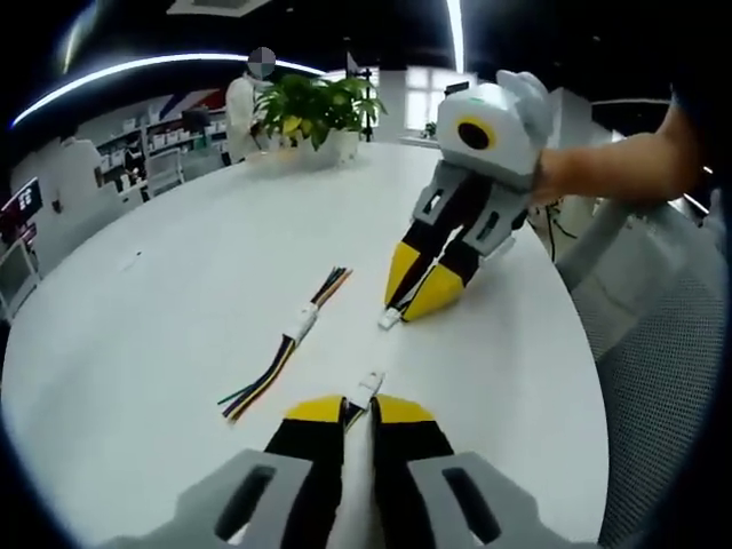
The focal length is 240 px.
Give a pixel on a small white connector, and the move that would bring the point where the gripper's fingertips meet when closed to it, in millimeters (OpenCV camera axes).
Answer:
[370, 382], offset (6, 6, 5)

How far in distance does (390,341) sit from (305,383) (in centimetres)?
6.3

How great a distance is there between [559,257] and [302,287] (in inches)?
13.34

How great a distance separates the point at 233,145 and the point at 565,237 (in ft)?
12.034

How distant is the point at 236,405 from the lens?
11.3 centimetres

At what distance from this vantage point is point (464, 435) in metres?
0.104

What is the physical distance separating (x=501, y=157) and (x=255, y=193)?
48.4cm

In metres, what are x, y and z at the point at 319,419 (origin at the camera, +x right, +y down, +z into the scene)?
(-0.017, 0.051, 0.080)

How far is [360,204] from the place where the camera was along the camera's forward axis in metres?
0.382

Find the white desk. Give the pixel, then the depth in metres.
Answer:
(172, 308), 0.176 metres

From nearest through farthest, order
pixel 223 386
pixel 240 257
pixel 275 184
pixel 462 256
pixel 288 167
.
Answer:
1. pixel 223 386
2. pixel 462 256
3. pixel 240 257
4. pixel 275 184
5. pixel 288 167

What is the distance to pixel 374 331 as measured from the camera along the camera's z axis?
167mm

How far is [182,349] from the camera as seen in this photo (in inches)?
5.58

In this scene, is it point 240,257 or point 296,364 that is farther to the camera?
point 240,257

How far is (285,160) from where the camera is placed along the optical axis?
0.596 metres

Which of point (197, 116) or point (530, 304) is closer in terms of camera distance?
point (530, 304)

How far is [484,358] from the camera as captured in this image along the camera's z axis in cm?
14.5

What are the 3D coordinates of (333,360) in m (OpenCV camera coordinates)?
(-0.019, 0.049, 0.147)

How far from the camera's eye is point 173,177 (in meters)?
1.882

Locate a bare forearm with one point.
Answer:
(618, 166)
